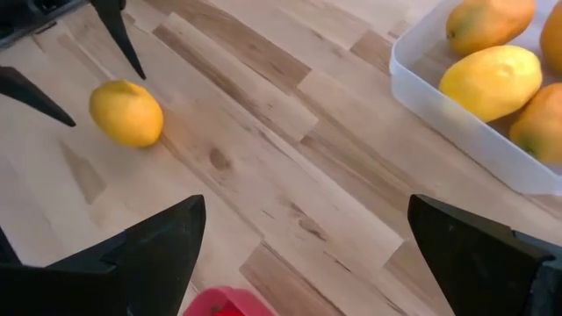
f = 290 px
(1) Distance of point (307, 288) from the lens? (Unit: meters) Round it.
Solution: 0.27 meters
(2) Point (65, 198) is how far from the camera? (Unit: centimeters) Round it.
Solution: 35 centimeters
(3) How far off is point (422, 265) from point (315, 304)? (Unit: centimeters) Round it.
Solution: 11 centimeters
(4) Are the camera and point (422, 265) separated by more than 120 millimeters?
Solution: yes
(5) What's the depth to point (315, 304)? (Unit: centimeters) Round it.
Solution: 27 centimeters
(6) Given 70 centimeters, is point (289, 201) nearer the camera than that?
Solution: yes
